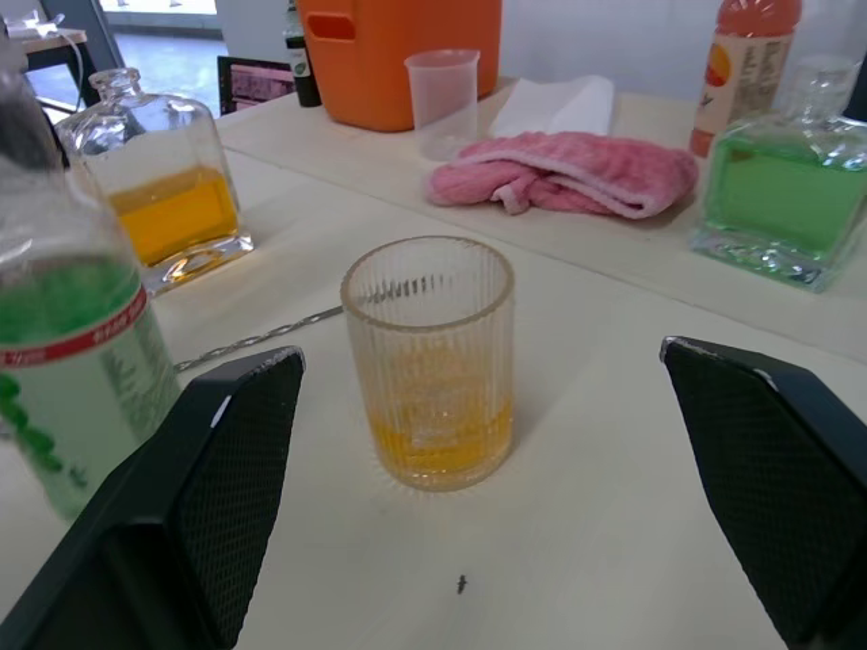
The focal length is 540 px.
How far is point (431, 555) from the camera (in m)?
0.213
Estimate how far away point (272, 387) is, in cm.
8.6
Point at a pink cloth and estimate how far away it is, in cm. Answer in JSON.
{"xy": [571, 172], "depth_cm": 42.3}
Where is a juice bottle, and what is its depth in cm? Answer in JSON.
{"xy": [751, 46], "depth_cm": 43.7}
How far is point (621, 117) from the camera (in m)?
0.614
